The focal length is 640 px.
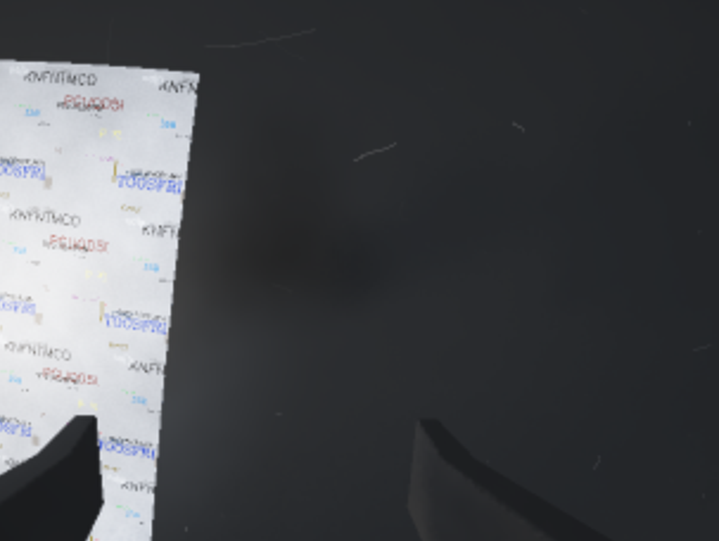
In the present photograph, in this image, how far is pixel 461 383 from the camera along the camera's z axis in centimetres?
24.9

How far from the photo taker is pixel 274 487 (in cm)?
24.7

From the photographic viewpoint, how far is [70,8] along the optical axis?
0.207 metres

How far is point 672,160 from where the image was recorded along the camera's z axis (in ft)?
0.802

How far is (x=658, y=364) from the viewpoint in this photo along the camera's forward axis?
0.850 ft

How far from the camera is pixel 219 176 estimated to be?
22.4 cm
